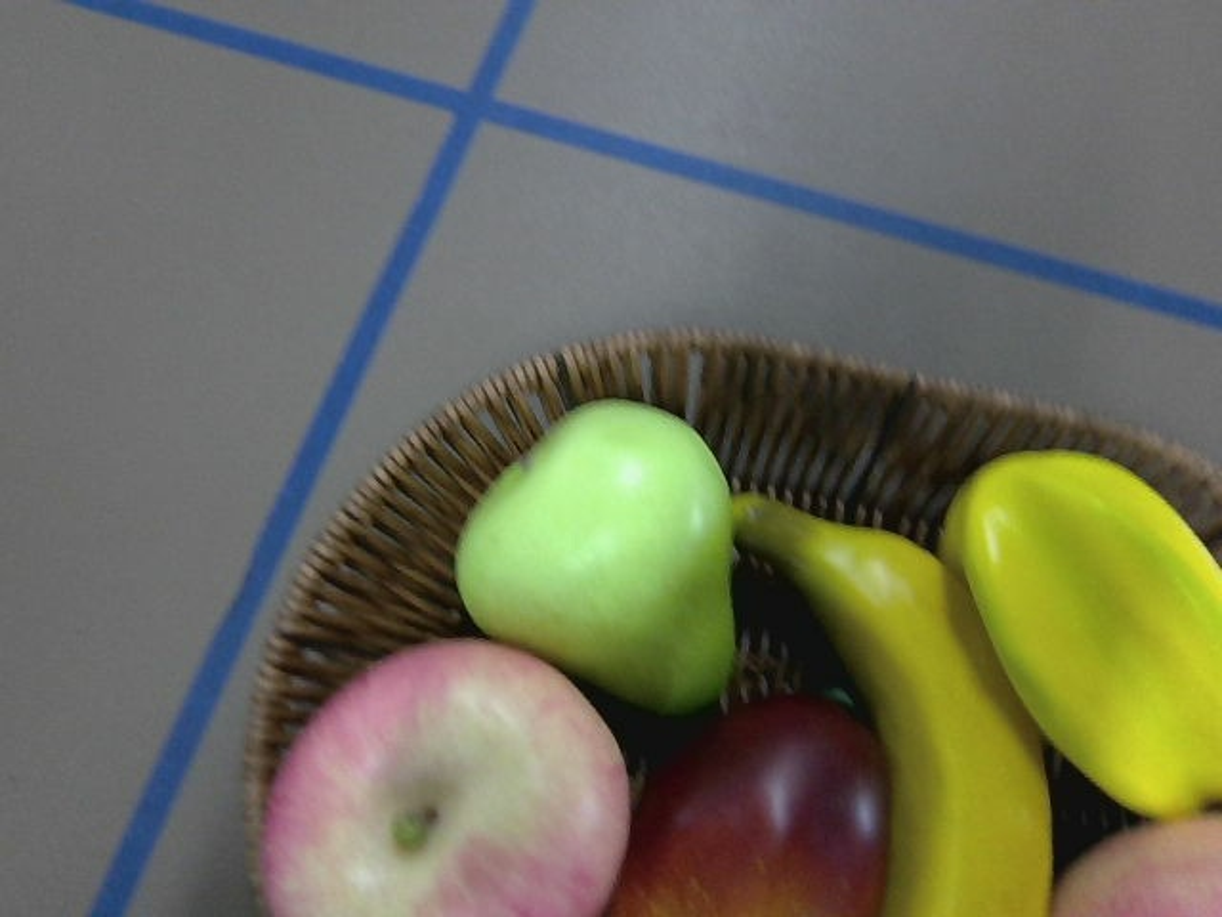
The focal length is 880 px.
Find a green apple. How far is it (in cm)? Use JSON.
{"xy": [592, 562], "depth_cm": 20.3}
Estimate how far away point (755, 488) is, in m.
0.267
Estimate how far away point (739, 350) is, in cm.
25.1
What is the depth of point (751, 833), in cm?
18.6
